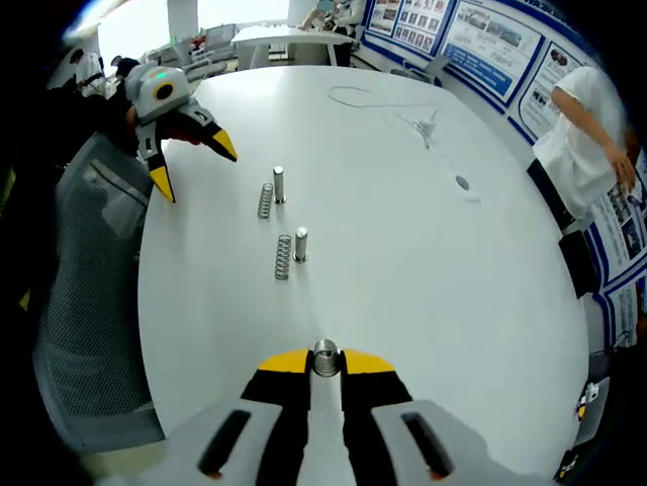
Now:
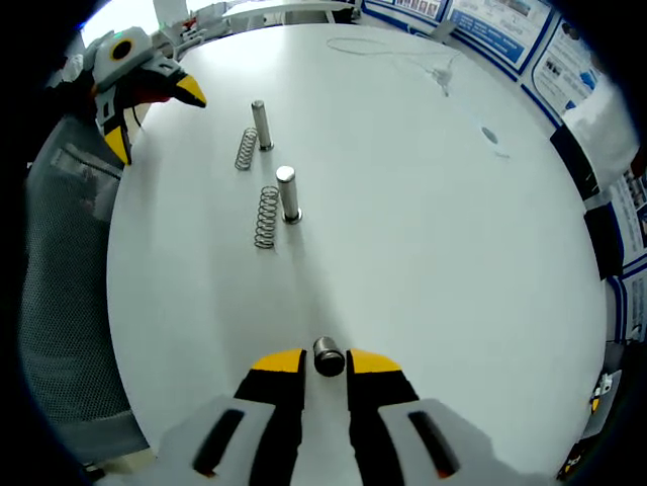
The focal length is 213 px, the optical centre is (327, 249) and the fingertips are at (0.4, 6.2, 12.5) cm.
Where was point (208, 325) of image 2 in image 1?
[235, 335]
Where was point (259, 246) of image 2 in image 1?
[277, 278]
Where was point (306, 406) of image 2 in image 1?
[312, 407]
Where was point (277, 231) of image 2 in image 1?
[290, 268]
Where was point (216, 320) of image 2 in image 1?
[242, 332]
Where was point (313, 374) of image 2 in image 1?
[316, 374]
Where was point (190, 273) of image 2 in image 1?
[222, 295]
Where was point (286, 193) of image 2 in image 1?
[299, 245]
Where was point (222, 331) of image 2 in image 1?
[246, 340]
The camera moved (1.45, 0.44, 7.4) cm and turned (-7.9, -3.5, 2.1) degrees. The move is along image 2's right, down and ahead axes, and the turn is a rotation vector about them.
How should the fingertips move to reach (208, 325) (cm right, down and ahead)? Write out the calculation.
In image 1: (235, 335)
Lens distortion: too large to triangulate
Estimated depth ≈ 14.5 cm
Right of the camera ≈ -9.5 cm
Down from the camera ≈ 6.1 cm
Offset = (right, down, depth) − fingertips = (-9.5, 6.1, 14.5) − (0.4, 6.2, 12.5) = (-9.9, -0.1, 2.0) cm
Between the fingers? no
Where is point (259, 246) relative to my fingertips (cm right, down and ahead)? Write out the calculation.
In image 1: (277, 278)
Lens distortion: small
With the camera's turn undone = (277, 278) rotated by (7.9, 3.5, -2.1) degrees = (292, 250)
Parallax in x = 292 − 259 = 33 px
Pixels from centre = 292 − 327 = -35 px
Depth = (focal length × move right − pixels from centre × move ahead) / parallax = (213 × 1.45 − (-35) × 7.4) / 33 = (308.85 − (-259)) / 33 = 567.85 / 33 = 17.2 cm
Right of the camera ≈ -5.7 cm
Down from the camera ≈ -0.3 cm
Offset = (right, down, depth) − fingertips = (-5.7, -0.3, 17.2) − (0.4, 6.2, 12.5) = (-6.1, -6.5, 4.7) cm
Between the fingers? no
